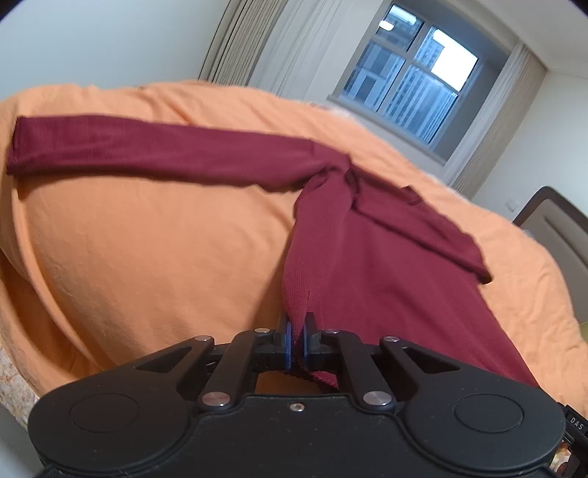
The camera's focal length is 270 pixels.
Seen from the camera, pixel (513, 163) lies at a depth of 213.4 cm.
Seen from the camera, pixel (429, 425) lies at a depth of 4.7 cm.
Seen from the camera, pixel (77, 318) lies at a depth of 14.6 cm.
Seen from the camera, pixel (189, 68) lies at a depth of 212.0 cm.
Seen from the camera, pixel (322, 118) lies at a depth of 68.0 cm.
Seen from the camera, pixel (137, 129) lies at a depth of 24.5 cm.
